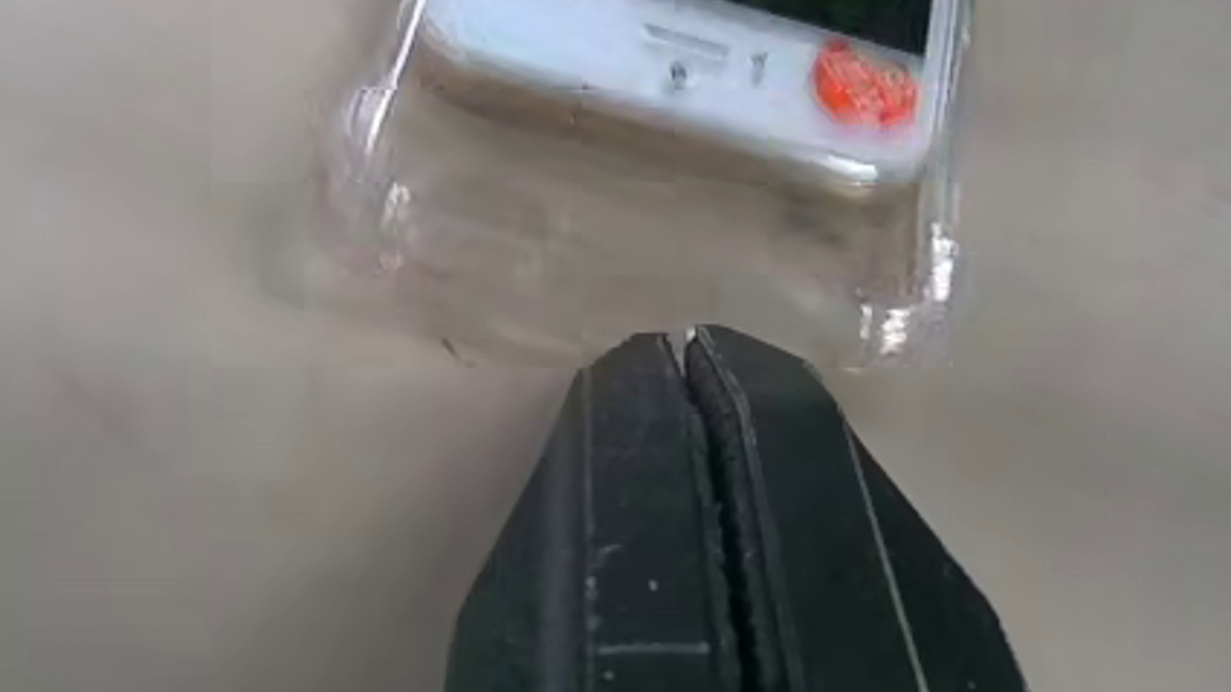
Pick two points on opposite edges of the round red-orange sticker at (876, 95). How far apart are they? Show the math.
Real size ≈ 1.0 cm
Endpoints: (816, 70), (914, 112)
Size in the image = √((914 - 816)² + (112 - 70)²) = 107 px
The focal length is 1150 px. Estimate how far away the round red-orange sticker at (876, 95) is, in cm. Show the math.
Distance from the camera = focal length · real size / size in the image = 1150 · 1.0 / 107 = 10.7 cm
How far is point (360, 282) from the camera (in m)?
0.105
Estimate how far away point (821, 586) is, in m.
0.063
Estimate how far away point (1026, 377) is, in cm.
11.0
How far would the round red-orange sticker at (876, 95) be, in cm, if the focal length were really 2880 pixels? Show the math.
Distance from the camera = focal length · real size / size in the image = 2880 · 1.0 / 107 = 26.9 cm
